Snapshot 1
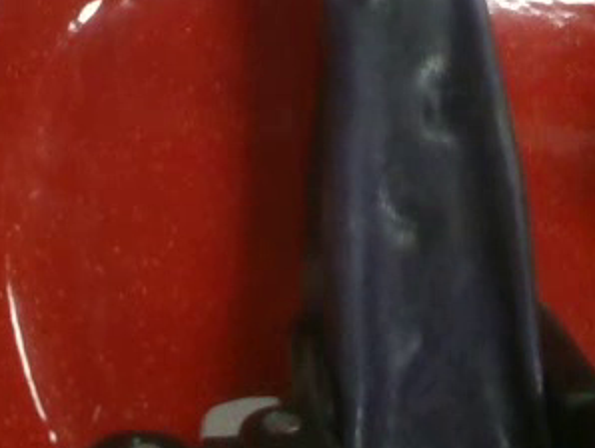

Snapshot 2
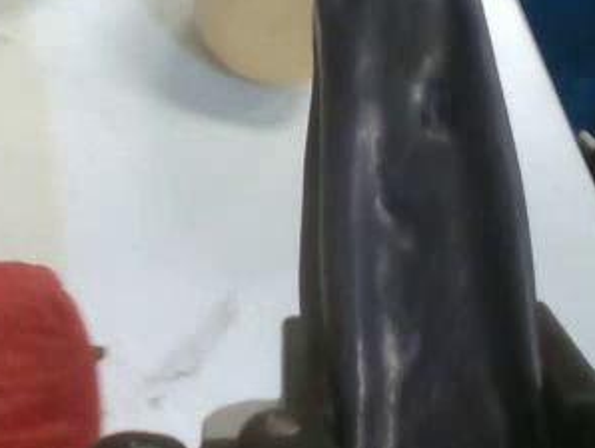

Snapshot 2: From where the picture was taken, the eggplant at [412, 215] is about 0.174 metres away.
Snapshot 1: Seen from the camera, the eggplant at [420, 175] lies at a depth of 0.193 metres.
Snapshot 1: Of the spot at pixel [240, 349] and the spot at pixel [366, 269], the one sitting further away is the spot at pixel [240, 349].
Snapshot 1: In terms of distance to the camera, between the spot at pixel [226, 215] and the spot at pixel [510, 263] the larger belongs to the spot at pixel [226, 215].
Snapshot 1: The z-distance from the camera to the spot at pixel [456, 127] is 0.197 metres.
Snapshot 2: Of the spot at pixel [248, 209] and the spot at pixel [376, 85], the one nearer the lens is the spot at pixel [376, 85].
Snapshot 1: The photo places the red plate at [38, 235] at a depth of 0.220 metres.
